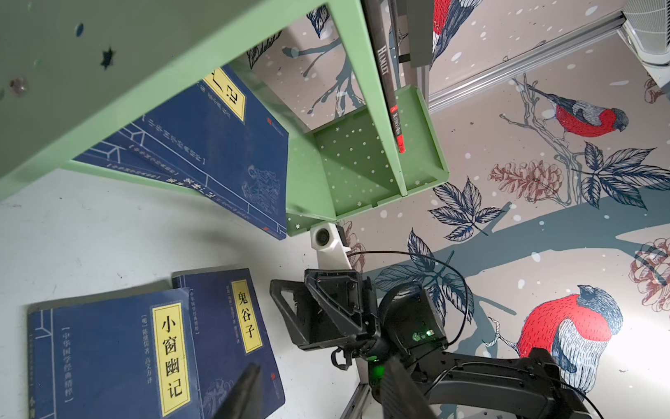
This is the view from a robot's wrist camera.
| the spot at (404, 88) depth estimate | 22.4 inches |
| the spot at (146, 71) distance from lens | 4.0 inches |
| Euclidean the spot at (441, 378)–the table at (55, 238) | 17.6 inches |
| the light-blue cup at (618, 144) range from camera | Not in frame |
